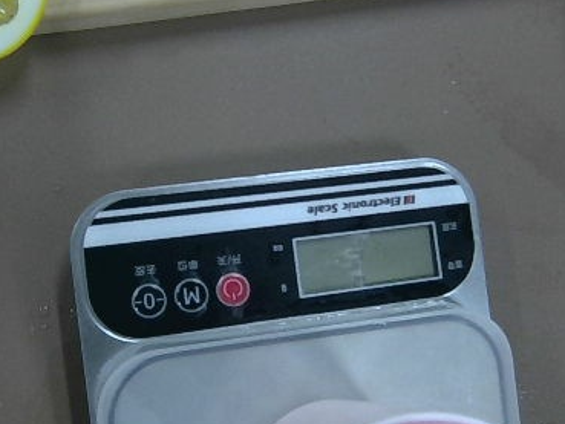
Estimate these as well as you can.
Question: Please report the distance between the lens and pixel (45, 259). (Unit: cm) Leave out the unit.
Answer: 25.4

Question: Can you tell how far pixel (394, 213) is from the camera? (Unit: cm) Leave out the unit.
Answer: 26.2

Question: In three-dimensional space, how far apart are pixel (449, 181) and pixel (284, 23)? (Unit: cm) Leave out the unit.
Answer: 8.8

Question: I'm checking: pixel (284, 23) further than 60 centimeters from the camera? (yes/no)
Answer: no

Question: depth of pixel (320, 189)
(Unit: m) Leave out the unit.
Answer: 0.256

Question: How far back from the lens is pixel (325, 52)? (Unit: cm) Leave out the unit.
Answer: 28.1

